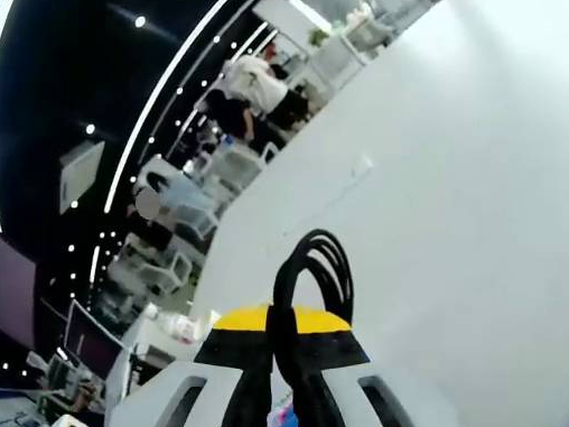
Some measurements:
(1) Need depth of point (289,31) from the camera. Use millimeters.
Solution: 4120 millimeters
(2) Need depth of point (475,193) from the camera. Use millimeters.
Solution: 200 millimeters
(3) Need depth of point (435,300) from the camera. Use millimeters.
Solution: 183 millimeters
